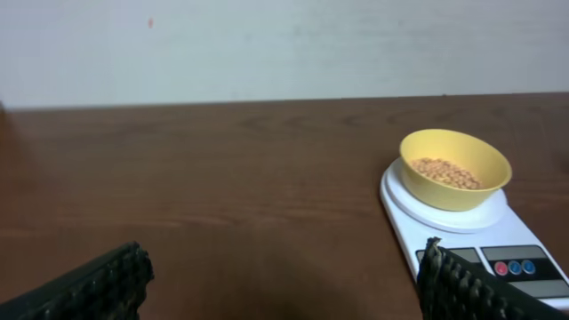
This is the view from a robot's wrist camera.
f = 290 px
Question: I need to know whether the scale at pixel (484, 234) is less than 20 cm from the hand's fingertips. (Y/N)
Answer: N

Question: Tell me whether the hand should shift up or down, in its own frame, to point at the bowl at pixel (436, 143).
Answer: down

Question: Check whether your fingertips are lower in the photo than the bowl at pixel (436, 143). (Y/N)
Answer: Y

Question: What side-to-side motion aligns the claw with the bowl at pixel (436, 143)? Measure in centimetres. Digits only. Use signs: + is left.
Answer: -19.8

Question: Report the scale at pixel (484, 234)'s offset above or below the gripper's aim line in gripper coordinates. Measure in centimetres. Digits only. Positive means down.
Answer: 14.4

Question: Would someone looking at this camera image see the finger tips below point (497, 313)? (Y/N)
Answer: N

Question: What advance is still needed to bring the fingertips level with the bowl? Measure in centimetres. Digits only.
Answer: 28.3

